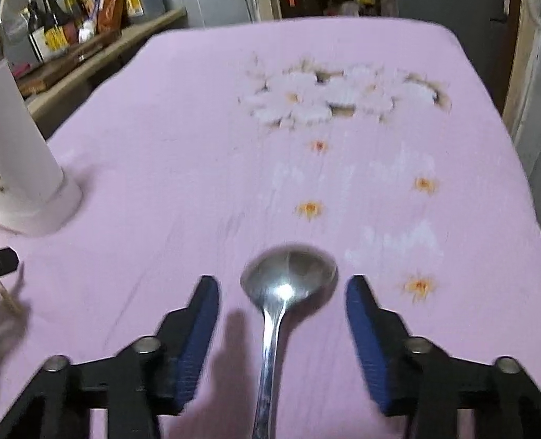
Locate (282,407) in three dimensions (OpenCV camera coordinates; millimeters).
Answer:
(4, 73, 109)

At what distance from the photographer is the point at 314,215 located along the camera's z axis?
0.555ft

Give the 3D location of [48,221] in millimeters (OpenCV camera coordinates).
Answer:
(-172, 4, 204)

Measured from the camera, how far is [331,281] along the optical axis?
13.9 cm

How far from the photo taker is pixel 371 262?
0.468 ft

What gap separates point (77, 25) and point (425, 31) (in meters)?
0.923

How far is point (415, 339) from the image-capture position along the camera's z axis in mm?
78

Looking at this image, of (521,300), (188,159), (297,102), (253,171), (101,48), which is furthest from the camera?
(101,48)

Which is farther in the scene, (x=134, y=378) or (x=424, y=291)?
(x=424, y=291)

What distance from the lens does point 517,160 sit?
0.177 metres

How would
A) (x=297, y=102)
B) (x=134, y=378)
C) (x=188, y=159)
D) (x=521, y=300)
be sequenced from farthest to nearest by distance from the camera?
(x=297, y=102) → (x=188, y=159) → (x=521, y=300) → (x=134, y=378)

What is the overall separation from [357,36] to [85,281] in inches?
15.18

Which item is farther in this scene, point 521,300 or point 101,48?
point 101,48

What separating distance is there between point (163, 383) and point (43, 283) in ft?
0.519

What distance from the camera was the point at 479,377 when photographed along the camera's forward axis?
0.063 metres

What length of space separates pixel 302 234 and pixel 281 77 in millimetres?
200

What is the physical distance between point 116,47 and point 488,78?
4.076ft

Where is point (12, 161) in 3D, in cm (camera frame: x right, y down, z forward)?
(-18.1, -3.7, 16.7)

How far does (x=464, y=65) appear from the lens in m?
0.262

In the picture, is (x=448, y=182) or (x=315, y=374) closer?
(x=315, y=374)

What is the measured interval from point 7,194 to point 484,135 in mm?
361

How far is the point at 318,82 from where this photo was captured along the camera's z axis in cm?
27.9

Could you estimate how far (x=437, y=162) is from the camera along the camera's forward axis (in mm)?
175
